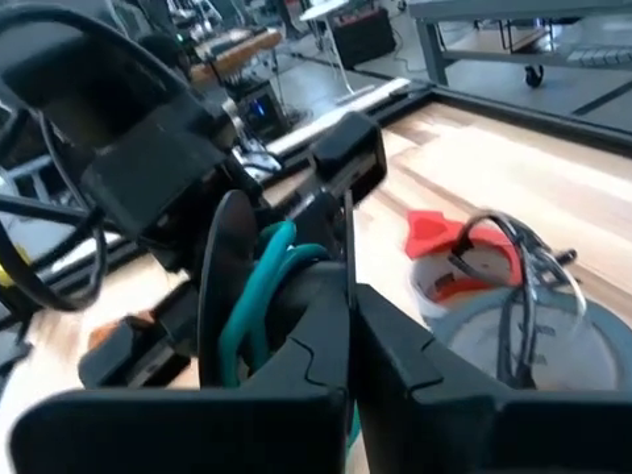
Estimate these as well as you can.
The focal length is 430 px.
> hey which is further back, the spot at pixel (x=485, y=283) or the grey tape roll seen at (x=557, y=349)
The spot at pixel (x=485, y=283) is deeper.
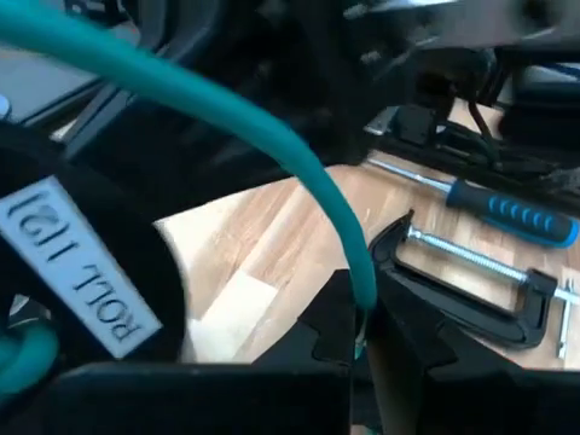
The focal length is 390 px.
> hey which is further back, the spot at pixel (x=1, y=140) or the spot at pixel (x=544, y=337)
The spot at pixel (x=544, y=337) is deeper.
